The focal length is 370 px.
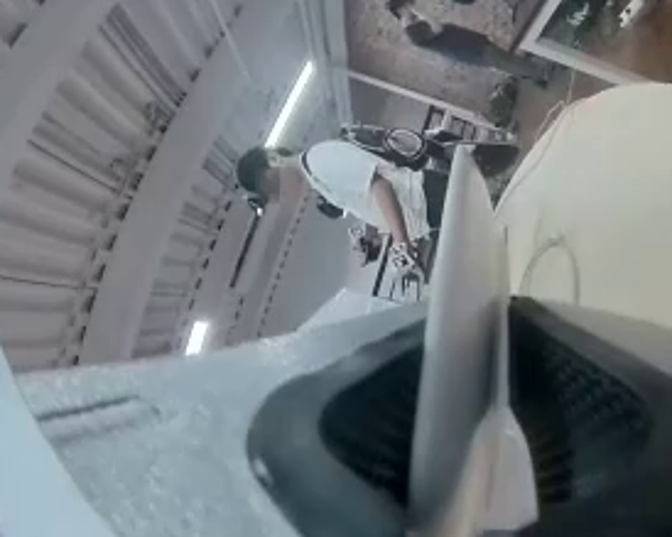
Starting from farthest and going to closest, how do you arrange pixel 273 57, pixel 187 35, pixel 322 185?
pixel 273 57 → pixel 187 35 → pixel 322 185

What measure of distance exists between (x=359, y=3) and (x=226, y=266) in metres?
3.348

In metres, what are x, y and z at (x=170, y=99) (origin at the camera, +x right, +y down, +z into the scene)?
(-1.344, -1.165, 2.777)

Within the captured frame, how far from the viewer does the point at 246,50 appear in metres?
2.924

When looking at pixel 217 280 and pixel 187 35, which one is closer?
pixel 187 35

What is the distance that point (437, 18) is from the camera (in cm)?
308.1

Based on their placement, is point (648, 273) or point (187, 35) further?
point (187, 35)

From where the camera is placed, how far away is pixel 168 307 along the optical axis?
4084mm

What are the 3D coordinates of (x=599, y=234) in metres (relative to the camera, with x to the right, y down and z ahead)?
(0.257, -0.018, 0.313)

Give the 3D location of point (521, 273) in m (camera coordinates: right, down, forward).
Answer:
(0.268, 0.021, 0.523)

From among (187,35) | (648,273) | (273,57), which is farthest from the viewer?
(273,57)

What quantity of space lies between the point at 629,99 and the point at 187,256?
4255mm

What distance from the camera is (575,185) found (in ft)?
1.255

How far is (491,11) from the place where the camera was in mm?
2656

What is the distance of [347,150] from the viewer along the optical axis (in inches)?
56.69

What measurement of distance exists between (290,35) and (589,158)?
14.758ft

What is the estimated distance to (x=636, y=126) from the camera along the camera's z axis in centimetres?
25.7

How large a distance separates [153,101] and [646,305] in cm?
310.3

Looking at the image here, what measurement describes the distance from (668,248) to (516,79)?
4102 millimetres

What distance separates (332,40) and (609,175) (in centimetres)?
478.7

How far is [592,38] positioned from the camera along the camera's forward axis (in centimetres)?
161.9

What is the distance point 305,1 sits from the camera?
3.132 meters

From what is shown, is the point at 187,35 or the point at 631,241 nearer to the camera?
the point at 631,241
